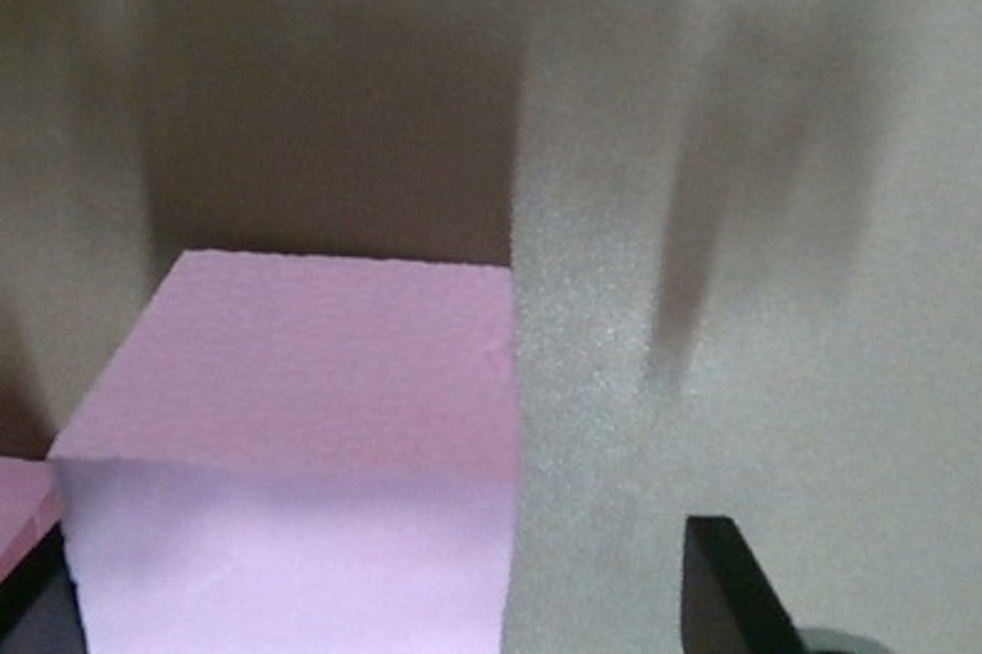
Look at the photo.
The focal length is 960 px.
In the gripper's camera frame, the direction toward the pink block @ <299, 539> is up.
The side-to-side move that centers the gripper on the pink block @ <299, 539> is one centimetre to the left.
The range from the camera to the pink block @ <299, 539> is twelve centimetres.
